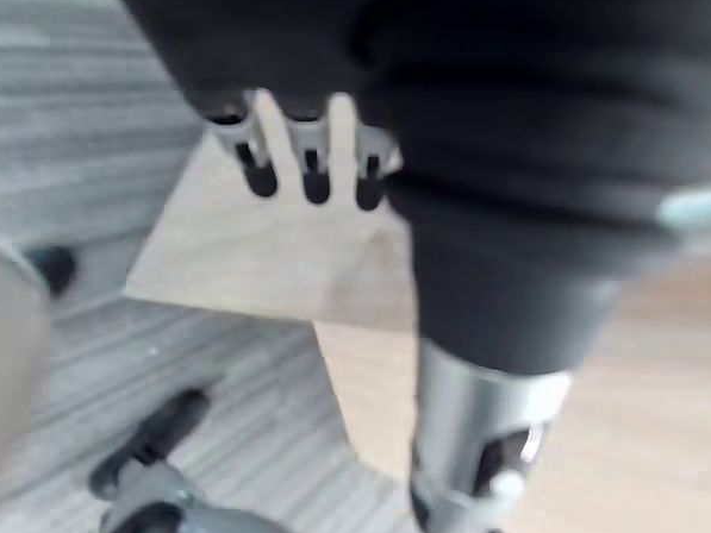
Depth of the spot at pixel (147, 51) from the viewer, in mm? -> 589 millimeters
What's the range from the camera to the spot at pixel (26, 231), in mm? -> 493 millimeters
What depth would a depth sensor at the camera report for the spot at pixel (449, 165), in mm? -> 52 millimeters
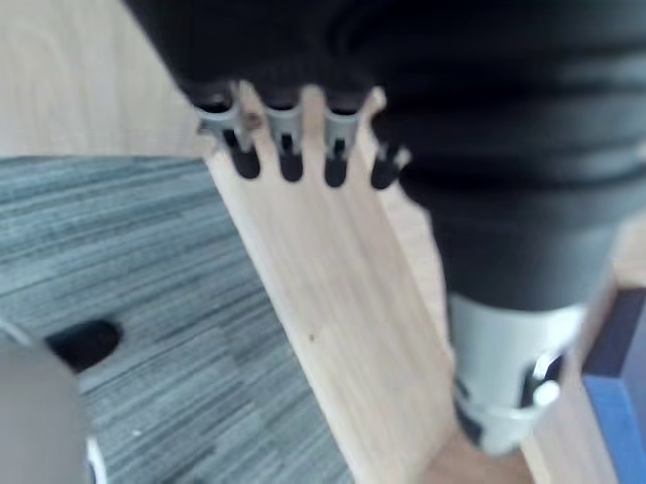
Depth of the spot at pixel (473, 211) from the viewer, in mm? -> 42 millimeters
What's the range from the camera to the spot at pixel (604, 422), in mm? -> 349 millimeters
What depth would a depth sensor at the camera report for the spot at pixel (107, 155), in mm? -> 474 millimeters
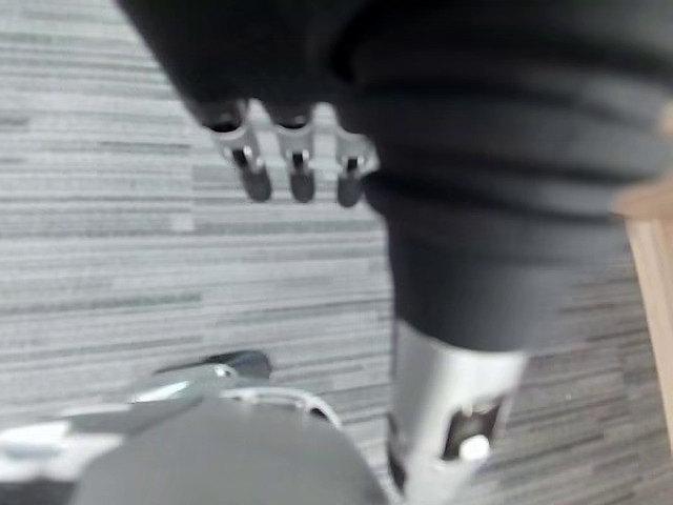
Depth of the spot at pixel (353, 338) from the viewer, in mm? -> 614 millimeters
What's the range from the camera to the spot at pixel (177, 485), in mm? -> 88 millimeters
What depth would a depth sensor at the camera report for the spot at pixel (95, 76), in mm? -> 585 millimeters
